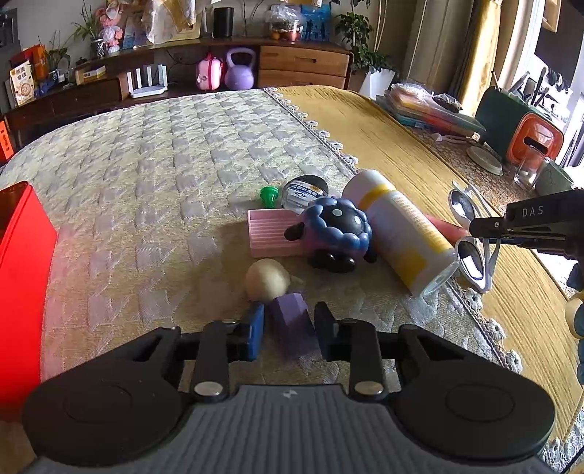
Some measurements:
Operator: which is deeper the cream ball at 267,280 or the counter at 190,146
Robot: The counter
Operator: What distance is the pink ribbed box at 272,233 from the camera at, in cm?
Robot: ~20.4 cm
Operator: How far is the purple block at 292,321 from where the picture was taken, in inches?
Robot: ~5.4 in
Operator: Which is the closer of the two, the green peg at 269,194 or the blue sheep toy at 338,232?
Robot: The blue sheep toy
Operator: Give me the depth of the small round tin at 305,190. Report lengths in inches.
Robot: ~9.3 in
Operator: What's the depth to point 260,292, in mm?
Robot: ~164 mm
